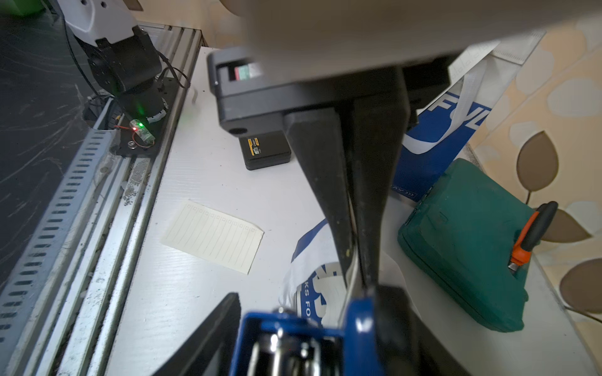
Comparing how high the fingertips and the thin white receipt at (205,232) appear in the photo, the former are lower.
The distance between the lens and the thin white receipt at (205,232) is 13 inches.
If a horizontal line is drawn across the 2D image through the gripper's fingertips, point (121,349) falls below it.
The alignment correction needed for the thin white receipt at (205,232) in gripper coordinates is 6 inches left and 5 inches down.
